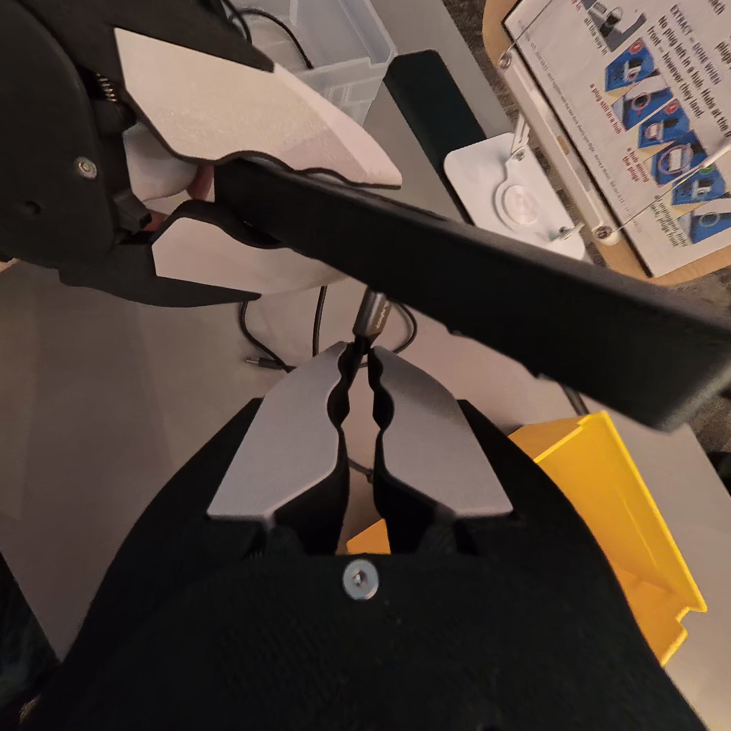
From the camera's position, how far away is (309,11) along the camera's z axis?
0.38m

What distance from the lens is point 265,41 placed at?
0.39m

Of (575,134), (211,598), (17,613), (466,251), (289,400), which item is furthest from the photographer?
(17,613)

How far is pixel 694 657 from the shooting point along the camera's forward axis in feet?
1.33

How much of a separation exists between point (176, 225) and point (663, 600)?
51.4 centimetres

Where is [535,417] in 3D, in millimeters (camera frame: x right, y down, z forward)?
(224, 69, 404)

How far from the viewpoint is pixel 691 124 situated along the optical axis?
245mm

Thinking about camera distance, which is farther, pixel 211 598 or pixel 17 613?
pixel 17 613

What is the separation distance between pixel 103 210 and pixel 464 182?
452 mm

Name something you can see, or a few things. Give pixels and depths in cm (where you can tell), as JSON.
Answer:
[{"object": "yellow bin", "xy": [617, 514], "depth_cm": 33.4}, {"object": "clear bin", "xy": [348, 51]}, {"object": "hub", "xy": [474, 284], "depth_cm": 7.0}]

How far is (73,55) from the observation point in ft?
0.27

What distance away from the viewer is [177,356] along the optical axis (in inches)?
11.98

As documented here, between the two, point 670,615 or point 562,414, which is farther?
point 562,414

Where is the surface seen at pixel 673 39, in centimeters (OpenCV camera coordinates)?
(23.7, -25.1, 23.6)

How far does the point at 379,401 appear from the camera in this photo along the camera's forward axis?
4.02 inches

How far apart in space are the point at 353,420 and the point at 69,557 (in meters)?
0.27

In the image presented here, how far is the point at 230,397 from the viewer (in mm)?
311

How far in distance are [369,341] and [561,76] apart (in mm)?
342
